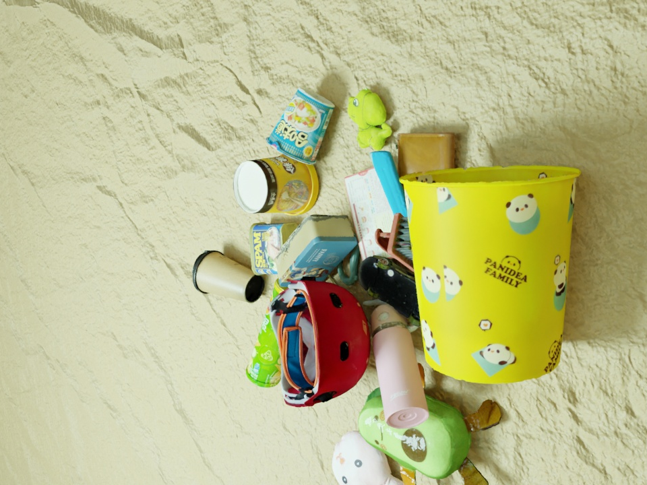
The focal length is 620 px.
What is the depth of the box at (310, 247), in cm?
106.7
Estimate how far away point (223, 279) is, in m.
1.207
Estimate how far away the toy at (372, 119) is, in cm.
103.0
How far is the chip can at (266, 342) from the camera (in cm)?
117.3
